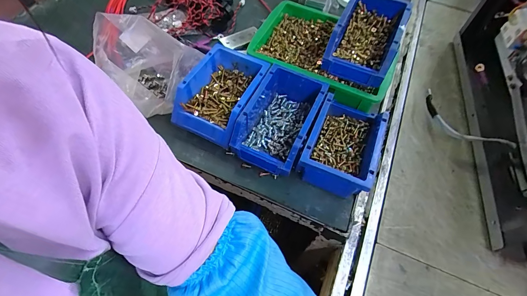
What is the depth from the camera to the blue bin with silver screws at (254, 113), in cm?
46.0
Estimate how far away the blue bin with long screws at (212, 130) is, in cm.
47.5
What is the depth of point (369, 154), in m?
0.406
